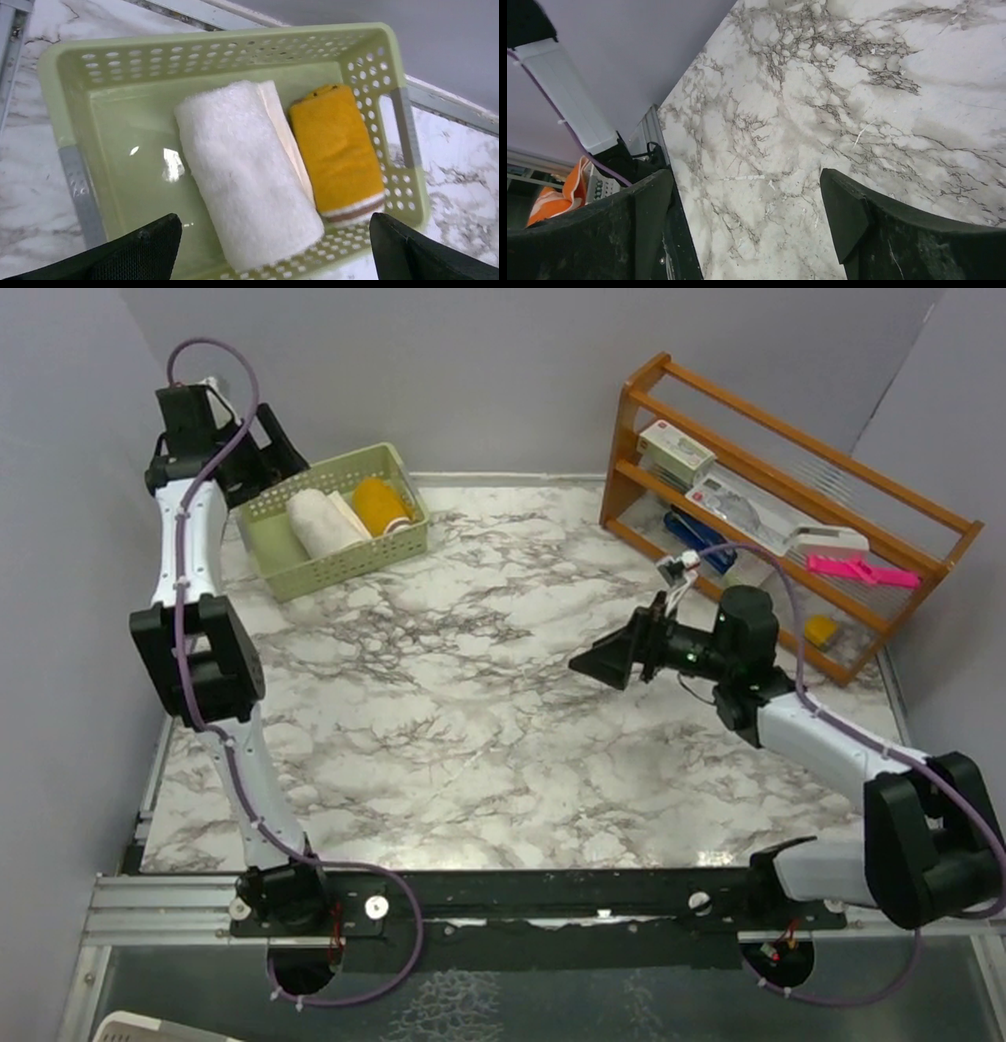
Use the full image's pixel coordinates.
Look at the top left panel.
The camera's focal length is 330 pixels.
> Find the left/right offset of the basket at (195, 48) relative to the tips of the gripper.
left by 6.6 cm
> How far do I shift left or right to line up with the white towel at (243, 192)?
left by 3.1 cm
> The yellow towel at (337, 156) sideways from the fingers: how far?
right by 5.4 cm
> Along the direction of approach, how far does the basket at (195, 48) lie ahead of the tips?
15.9 cm
